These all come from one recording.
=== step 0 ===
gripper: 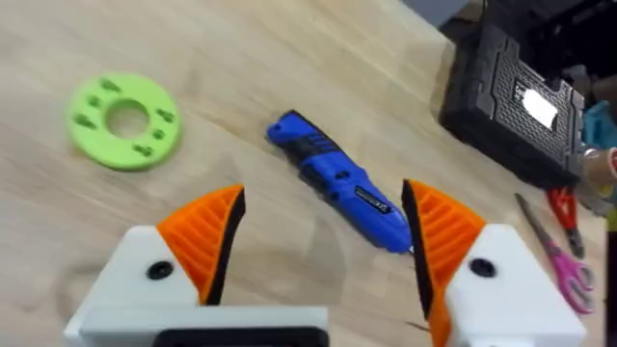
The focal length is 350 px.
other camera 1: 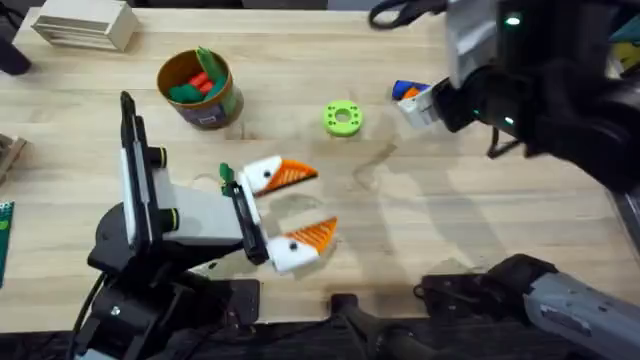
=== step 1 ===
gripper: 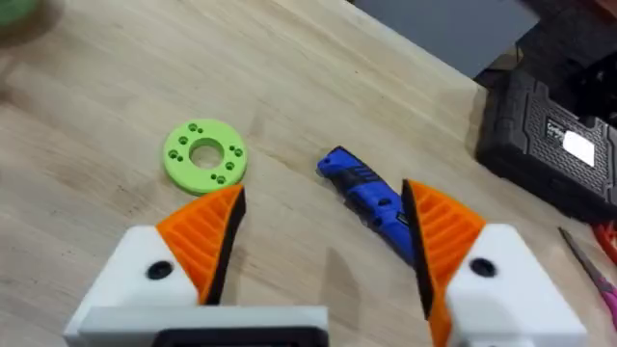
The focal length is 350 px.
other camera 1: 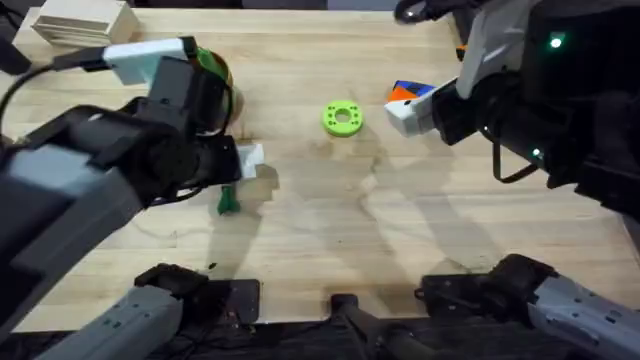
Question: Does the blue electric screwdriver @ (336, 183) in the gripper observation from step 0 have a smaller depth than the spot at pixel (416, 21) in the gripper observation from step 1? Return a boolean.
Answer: True

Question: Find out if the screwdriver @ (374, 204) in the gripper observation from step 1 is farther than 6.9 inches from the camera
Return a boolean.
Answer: True

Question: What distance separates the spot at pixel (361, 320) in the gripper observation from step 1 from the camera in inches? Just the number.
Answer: 15.6

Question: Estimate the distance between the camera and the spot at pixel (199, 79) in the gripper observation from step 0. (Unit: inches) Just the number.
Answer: 14.5

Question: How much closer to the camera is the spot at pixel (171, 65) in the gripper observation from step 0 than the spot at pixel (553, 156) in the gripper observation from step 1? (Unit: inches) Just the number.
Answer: 5.7

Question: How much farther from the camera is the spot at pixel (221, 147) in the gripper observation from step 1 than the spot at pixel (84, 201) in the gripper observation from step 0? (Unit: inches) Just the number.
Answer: 3.7

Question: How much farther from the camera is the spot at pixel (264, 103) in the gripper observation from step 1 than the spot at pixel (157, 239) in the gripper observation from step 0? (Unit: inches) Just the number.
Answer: 11.4

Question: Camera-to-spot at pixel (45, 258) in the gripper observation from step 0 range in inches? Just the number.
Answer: 11.3

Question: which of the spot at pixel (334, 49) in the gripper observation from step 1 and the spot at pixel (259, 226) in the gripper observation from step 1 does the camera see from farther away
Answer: spot at pixel (334, 49) in the gripper observation from step 1

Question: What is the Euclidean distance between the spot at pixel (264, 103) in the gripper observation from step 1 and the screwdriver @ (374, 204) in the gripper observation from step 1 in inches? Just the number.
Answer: 7.5

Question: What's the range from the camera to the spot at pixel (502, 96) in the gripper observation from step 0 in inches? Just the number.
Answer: 18.8

